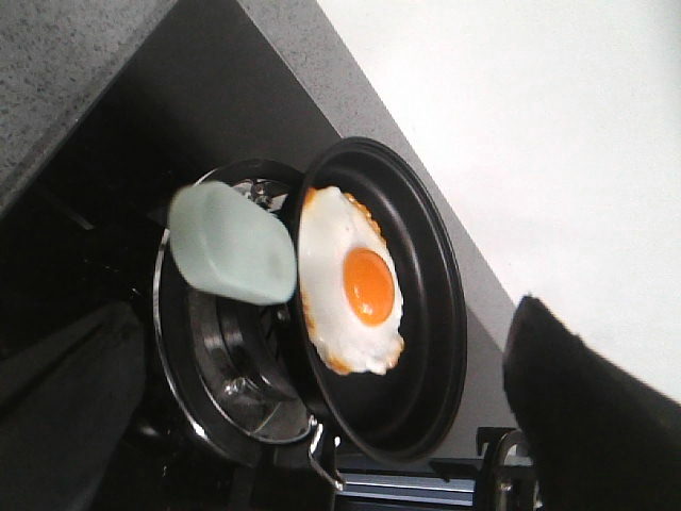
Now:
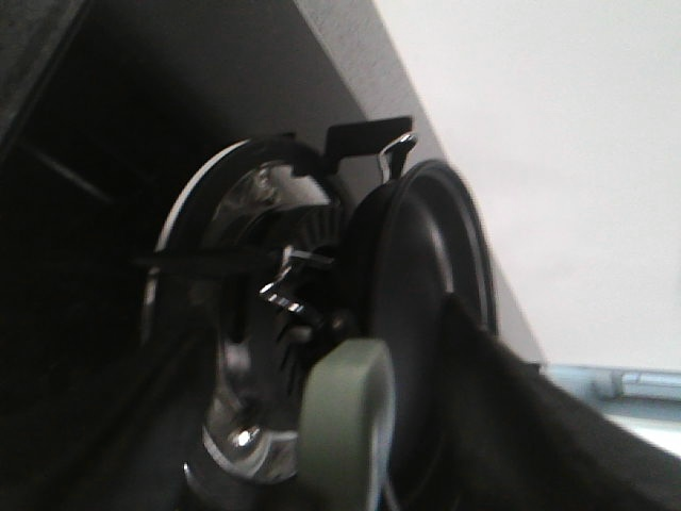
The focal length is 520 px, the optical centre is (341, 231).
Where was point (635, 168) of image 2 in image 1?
[637, 218]
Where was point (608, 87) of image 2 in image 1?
[585, 140]
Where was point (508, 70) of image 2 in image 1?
[493, 134]
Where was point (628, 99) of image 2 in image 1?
[607, 149]
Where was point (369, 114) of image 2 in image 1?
hidden
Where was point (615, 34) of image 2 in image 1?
[576, 91]
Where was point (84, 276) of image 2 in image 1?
[115, 234]
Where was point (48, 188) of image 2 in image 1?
[95, 170]
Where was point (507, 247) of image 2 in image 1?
hidden
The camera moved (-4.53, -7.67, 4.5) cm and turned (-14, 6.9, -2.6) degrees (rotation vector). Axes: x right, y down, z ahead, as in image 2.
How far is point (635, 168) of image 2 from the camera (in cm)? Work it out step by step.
Same point in image 1: (637, 218)
Lens distortion: small
Corrected for the turn = (637, 218) rotated by (14, -6.9, 2.6) degrees = (570, 104)
Parallax in x = 570 - 635 = -65 px
Pixels from centre = 570 - 341 = 229 px
Depth = (focal length * move right - pixels from centre * move ahead) / parallax = (520 * (-4.53) - 229 * 4.5) / (-65) = (-2355.6 - 1030.5) / (-65) = -3386.1 / (-65) = 52.1 cm
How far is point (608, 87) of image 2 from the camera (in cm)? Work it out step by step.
Same point in image 1: (585, 140)
Lens distortion: small
Corrected for the turn = (585, 140) rotated by (14, -6.9, 2.6) degrees = (533, 19)
Parallax in x = 533 - 608 = -75 px
Pixels from centre = 533 - 341 = 192 px
Depth = (focal length * move right - pixels from centre * move ahead) / parallax = (520 * (-4.53) - 192 * 4.5) / (-75) = (-2355.6 - 864) / (-75) = -3219.6 / (-75) = 42.9 cm
